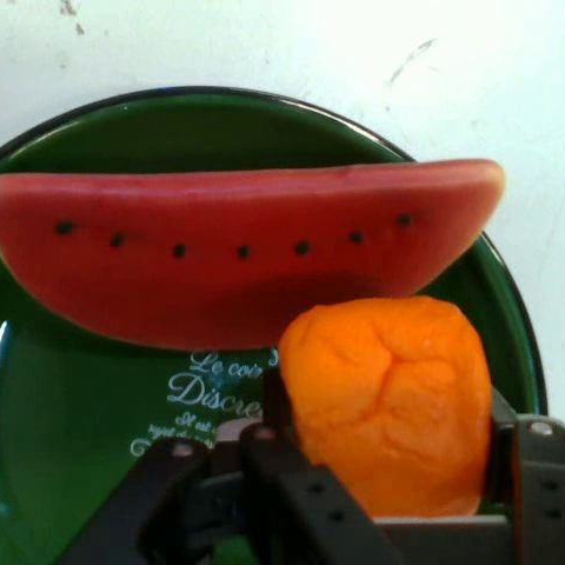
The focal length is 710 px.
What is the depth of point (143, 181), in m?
0.197
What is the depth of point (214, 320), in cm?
23.9
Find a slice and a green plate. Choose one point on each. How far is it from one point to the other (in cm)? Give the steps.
Slice: at (228, 253), depth ≈ 21.3 cm
Green plate: at (6, 400), depth ≈ 25.5 cm
Offset across the image ≈ 9.5 cm
Depth offset = 25.5 - 21.3 = 4.2 cm
Total distance = √(offset across the image² + depth offset²) = √(9.5² + 4.2²) = 10.4 cm
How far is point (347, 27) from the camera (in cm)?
31.1
